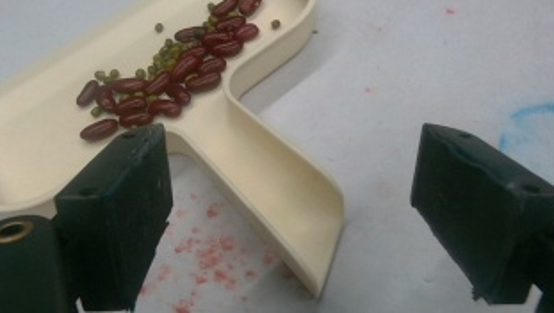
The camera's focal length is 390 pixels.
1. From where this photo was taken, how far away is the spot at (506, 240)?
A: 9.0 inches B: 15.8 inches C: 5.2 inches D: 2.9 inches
D
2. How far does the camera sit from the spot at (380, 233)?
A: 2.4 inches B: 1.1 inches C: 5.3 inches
C
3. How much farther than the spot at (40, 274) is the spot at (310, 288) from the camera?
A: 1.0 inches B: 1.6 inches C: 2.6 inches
C
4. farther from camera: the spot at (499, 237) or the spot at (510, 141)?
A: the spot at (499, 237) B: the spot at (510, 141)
B
